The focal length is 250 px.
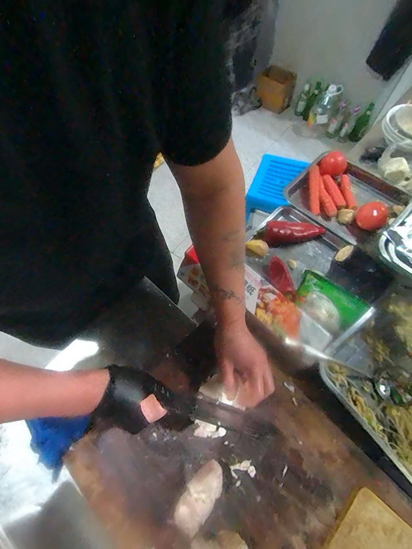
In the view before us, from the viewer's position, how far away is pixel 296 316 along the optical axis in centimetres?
52.3

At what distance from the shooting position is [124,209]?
583 millimetres

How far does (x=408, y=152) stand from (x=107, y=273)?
0.947 meters

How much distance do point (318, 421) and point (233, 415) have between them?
0.154m

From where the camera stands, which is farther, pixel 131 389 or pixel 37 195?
pixel 37 195

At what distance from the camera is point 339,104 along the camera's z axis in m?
1.644

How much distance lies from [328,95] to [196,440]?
78.92 inches

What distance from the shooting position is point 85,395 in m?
0.326

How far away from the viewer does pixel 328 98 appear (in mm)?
1607

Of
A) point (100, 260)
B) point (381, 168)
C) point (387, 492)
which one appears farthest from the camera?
point (381, 168)

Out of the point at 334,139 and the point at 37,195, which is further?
the point at 334,139

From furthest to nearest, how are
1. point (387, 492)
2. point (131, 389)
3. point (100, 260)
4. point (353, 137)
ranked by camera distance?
point (353, 137) → point (100, 260) → point (387, 492) → point (131, 389)

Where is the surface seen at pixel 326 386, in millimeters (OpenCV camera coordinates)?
(231, 216, 485)

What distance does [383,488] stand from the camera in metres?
0.416

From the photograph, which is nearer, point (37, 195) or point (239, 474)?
point (239, 474)

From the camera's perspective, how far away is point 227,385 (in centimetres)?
44.3

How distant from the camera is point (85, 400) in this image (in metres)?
0.326

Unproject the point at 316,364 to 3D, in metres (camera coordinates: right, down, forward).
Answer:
(0.213, 0.173, 0.487)

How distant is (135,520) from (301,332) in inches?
16.89

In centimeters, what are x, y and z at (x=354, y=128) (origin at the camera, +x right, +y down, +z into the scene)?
(98.3, -96.7, 166.9)

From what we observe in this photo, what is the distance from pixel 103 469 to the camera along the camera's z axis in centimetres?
44.4

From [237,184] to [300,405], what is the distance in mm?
408

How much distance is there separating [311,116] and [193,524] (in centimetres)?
222.4
